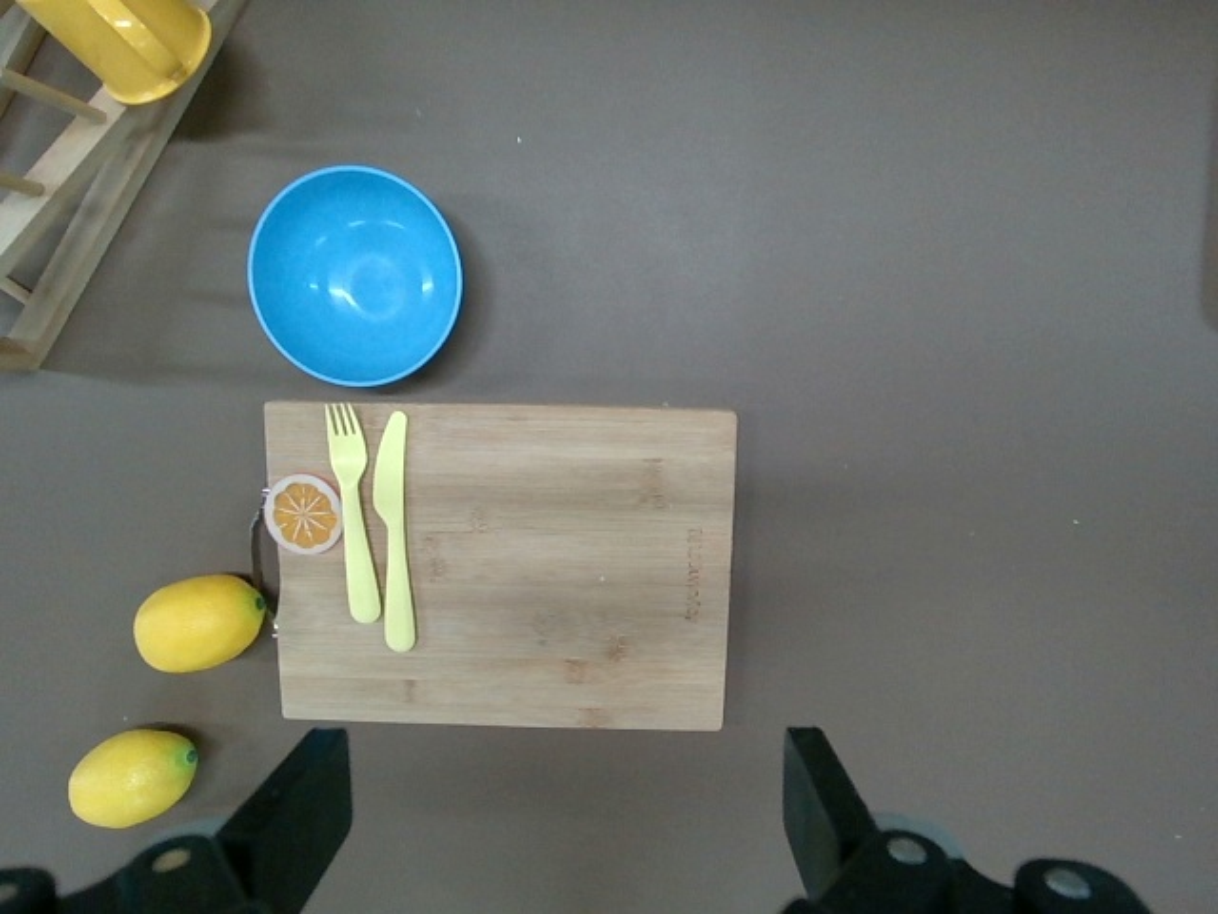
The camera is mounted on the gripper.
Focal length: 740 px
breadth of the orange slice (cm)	5.4
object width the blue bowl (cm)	13.1
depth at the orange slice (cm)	51.9
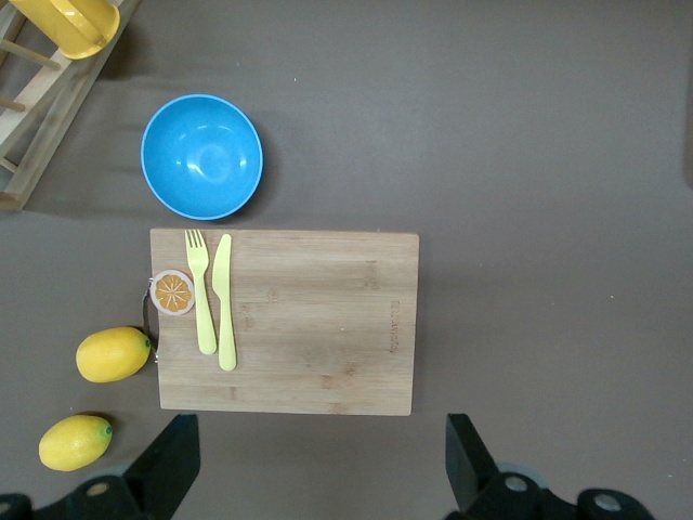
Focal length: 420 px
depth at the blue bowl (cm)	49.3
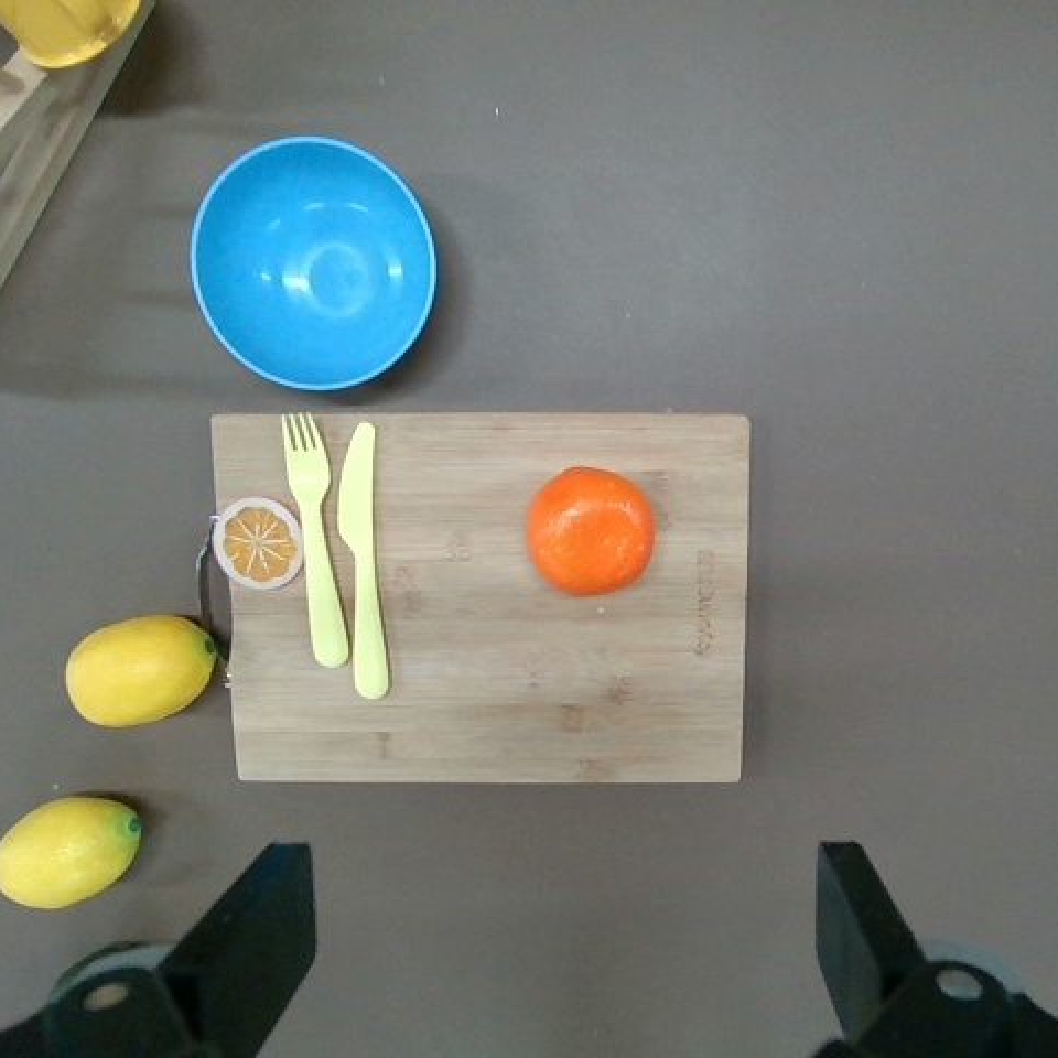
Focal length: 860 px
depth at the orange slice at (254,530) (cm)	52.5
